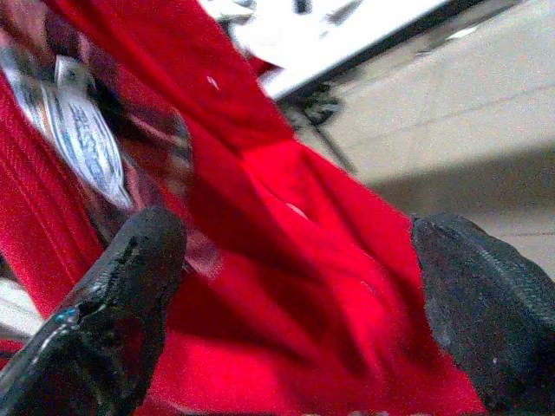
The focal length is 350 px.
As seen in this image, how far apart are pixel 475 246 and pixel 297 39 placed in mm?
499

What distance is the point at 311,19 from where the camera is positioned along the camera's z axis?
1.620 feet

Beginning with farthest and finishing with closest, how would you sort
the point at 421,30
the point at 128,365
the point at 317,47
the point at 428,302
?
1. the point at 317,47
2. the point at 421,30
3. the point at 428,302
4. the point at 128,365

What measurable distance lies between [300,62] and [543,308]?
503mm

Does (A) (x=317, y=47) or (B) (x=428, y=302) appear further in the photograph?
(A) (x=317, y=47)

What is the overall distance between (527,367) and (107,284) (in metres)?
0.078

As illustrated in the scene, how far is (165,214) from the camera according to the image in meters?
0.091

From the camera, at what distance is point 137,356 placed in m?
0.065

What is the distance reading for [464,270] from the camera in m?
0.076

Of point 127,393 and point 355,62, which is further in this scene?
point 355,62

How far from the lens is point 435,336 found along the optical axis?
92 millimetres

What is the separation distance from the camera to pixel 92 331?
0.061 meters

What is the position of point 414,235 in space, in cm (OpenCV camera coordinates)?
(4.1, 1.0, 10.4)

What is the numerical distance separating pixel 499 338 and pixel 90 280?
8.1 centimetres

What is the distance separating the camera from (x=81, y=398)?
0.061 metres

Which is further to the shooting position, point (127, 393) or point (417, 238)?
point (417, 238)

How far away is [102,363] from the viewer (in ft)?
0.205

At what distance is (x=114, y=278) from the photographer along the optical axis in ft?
0.224

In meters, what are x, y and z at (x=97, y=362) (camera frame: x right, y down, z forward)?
(-0.032, 0.029, 0.062)

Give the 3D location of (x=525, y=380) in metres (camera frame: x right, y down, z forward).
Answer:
(0.044, 0.032, 0.062)

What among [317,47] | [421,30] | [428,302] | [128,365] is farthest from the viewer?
[317,47]
